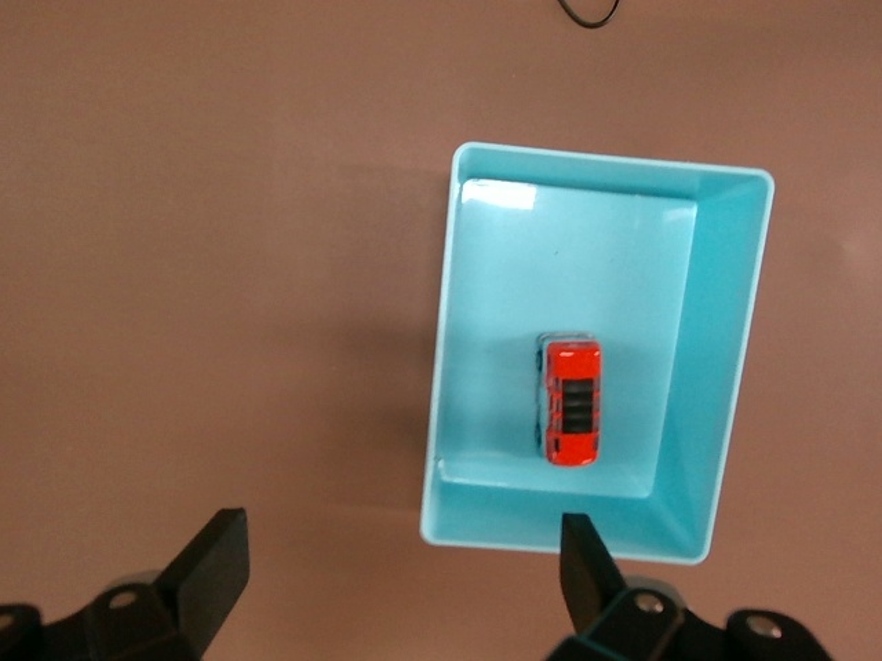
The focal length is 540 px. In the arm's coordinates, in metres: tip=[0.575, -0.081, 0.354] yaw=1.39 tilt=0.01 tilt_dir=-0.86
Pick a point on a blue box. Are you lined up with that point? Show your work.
Blue box: at (636, 254)
Going straight down, the gripper lands at: (433, 348)
Gap right in the image ≈ 0.191 m
Gap up in the image ≈ 0.088 m
Image right, in the arm's axes = (cos(yaw), sin(yaw)) = (cos(1.39), sin(1.39)) = (0.180, 0.984)
Image up, in the arm's axes = (-sin(yaw), cos(yaw)) = (-0.984, 0.180)
Move = gap right × image right + gap up × image up = 0.191 × (0.180, 0.984) + 0.088 × (-0.984, 0.180) = (-0.052, 0.204) m
New position = tip + move = (0.575, -0.081) + (-0.052, 0.204) = (0.523, 0.123) m
Distance to move = √((-0.052)² + 0.204²) = 0.211 m
Lined up (within 0.02 m)? 0.211 ≥ 0.02, so no
